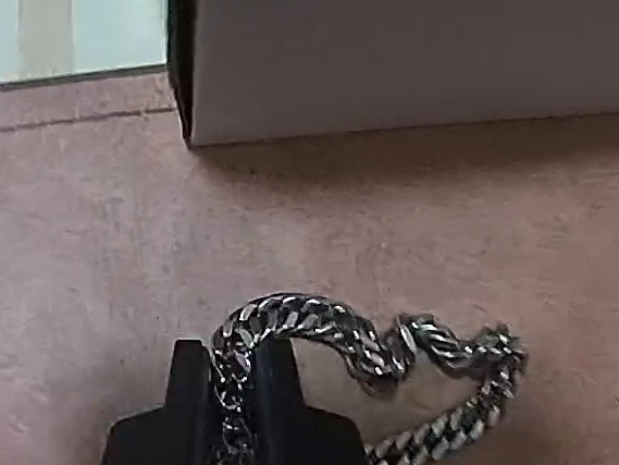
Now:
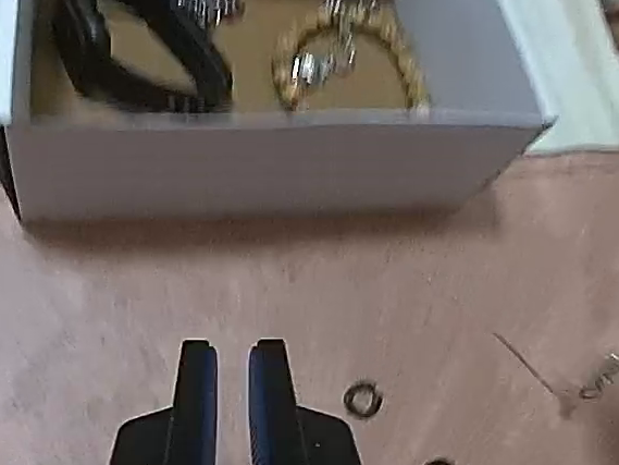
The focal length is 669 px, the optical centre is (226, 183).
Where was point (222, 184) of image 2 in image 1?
[525, 65]
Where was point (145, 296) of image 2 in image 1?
[401, 250]
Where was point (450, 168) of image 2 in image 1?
out of view
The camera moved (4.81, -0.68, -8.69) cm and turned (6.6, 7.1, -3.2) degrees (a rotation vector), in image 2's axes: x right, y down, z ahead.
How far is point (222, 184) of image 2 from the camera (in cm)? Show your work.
Match in image 1: (525, 65)
Lens distortion: too large to triangulate
Depth by eye ≈ 22.4 cm
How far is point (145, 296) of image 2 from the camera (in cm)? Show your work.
Match in image 1: (401, 250)
Lens distortion: small
Without the rotation = (401, 250) rotated by (-6.6, -7.1, 3.2) degrees = (311, 334)
Disparity in x = 311 - 145 = 166 px
Pixels from centre = 311 - 226 = 85 px
Depth = (focal length × move right - pixels from centre × move ahead) / disparity = (669 × 4.81 - 85 × (-8.69)) / 166 = (3217.89 - (-738.65)) / 166 = 3956.54 / 166 = 23.8 cm
